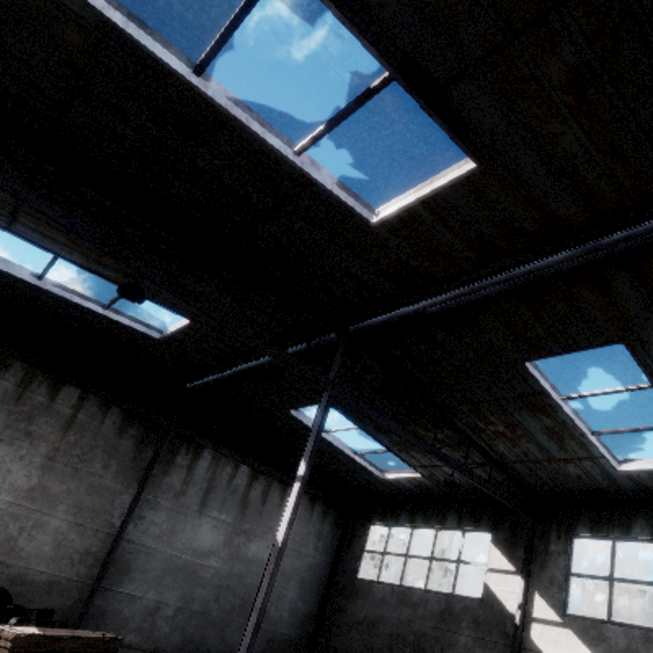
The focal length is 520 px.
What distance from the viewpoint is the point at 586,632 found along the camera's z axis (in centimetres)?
1122

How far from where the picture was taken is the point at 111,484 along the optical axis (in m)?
15.2

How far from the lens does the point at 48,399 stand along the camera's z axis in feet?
48.6

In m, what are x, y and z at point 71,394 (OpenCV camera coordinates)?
(-7.05, 2.01, 15.18)

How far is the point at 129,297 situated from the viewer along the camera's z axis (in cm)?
866

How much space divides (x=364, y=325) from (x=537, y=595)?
28.7 ft

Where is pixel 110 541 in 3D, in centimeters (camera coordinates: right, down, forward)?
(-604, 613, 1470)

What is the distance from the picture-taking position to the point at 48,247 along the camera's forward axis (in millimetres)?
10925

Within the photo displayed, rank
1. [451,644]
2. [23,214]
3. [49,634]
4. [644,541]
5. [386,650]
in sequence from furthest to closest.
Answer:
[386,650] → [451,644] → [644,541] → [23,214] → [49,634]

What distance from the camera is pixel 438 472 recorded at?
1539 centimetres

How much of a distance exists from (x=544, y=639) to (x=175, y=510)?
36.5 feet

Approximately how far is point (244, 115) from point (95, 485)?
12016 millimetres

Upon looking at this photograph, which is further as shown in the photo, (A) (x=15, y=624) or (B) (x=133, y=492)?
(B) (x=133, y=492)

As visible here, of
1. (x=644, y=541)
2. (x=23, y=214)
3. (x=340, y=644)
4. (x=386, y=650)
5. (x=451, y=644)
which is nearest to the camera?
(x=23, y=214)

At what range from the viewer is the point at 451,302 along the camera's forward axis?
887 centimetres

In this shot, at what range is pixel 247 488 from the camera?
17624 millimetres

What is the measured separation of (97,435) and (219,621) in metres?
6.94

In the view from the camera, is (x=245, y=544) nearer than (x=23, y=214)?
No

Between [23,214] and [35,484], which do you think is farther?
[35,484]

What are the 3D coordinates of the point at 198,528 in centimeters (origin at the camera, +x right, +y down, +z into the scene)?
(-400, 645, 1627)

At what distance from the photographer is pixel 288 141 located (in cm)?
722

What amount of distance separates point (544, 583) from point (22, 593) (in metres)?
13.4

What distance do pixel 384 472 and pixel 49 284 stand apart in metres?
11.2
